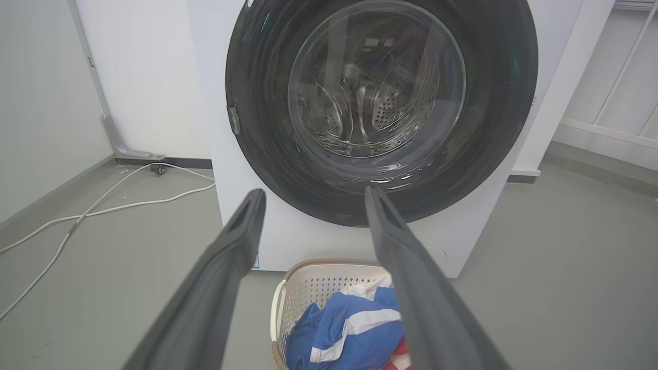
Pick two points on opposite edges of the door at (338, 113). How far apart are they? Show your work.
Physical size ≈ 48.7 cm
Edge pixels: (227, 113), (528, 113)
Size in the image = 528 - 227 = 301 px
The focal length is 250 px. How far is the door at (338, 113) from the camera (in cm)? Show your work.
Distance = focal length * physical size / size in the image = 250 * 48.7 / 301 = 40.4 cm
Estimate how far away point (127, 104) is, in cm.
100.9
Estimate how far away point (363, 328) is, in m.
0.453
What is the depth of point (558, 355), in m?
0.525
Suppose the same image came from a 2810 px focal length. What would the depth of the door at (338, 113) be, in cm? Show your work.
Distance = focal length * physical size / size in the image = 2810 * 48.7 / 301 = 454.6 cm
